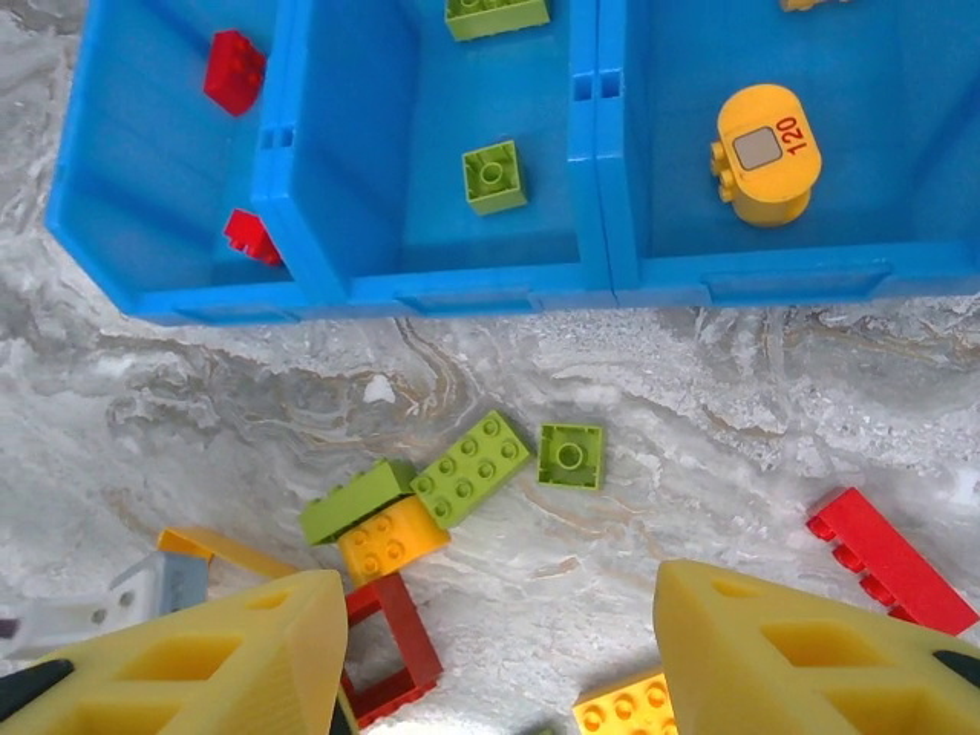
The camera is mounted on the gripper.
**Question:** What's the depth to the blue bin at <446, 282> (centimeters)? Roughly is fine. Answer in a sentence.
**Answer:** Along the camera's viewing axis, the blue bin at <446, 282> is 30cm out.

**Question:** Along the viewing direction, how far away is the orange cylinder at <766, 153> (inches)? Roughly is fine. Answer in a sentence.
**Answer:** The camera is separated from the orange cylinder at <766, 153> by 11in.

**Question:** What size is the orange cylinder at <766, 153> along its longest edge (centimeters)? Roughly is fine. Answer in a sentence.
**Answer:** The actual length of the orange cylinder at <766, 153> is close to 7cm.

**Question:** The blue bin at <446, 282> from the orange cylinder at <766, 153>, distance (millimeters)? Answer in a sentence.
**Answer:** Going straight from the blue bin at <446, 282> to the orange cylinder at <766, 153> covers 167mm.

